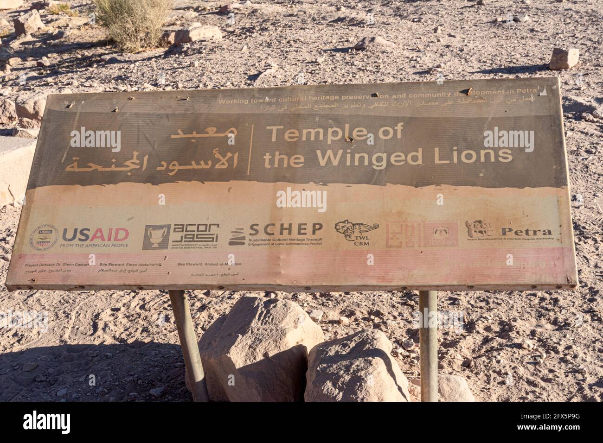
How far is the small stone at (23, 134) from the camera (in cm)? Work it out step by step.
Opposite edges: (12, 132), (38, 134)
True size ~ 33.6 cm
Size in the image = sqrt((38 - 12)**2 + (134 - 132)**2) = 26 px
Focal length ~ 540 px
Distance = focal length * true size / size in the image = 540 * 33.6 / 26 = 697.8 cm
